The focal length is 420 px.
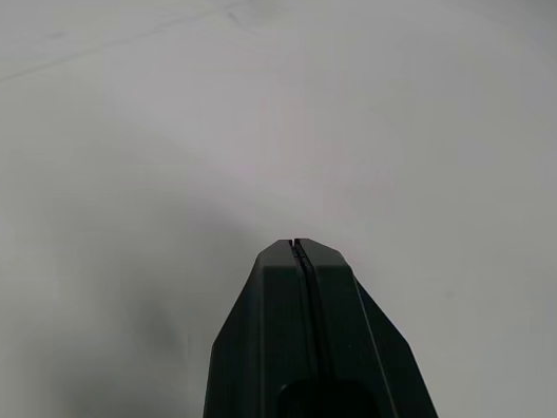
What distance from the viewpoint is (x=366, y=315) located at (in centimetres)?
6.8

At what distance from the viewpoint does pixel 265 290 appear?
6.8 cm

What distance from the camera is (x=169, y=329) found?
0.111m

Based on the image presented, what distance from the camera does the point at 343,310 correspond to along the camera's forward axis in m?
0.067

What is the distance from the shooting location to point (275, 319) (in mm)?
64

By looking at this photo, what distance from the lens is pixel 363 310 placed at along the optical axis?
6.8cm

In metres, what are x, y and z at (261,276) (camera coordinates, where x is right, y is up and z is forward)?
(-0.003, -0.012, 0.071)

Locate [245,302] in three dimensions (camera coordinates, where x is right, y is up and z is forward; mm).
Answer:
(-6, -16, 69)

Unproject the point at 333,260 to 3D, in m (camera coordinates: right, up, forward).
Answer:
(0.010, -0.009, 0.077)

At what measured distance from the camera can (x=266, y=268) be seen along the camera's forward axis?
7.3 centimetres

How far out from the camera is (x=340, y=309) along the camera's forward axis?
0.067 meters

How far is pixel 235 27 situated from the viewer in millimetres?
232
